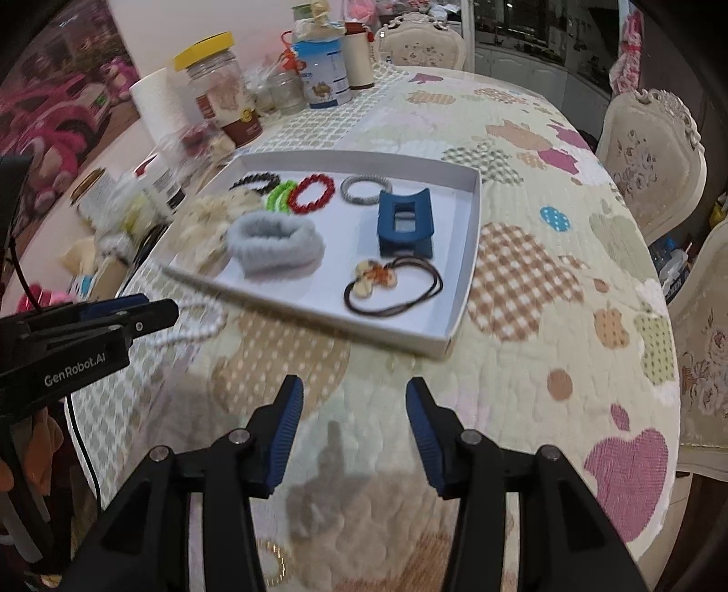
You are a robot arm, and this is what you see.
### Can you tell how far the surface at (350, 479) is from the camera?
About 160 millimetres.

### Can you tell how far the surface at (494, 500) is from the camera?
About 50 millimetres.

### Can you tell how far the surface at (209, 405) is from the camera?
About 201 millimetres.

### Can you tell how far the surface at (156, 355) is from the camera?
About 234 millimetres.

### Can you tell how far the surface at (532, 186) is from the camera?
About 275 millimetres.

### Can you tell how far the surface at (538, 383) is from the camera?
About 168 millimetres.

